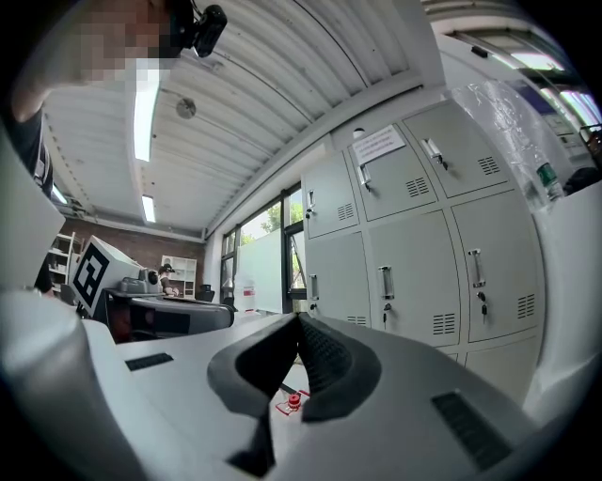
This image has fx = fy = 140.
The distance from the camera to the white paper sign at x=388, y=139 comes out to 0.478 m.
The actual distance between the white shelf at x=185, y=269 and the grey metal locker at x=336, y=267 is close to 4.636 m.
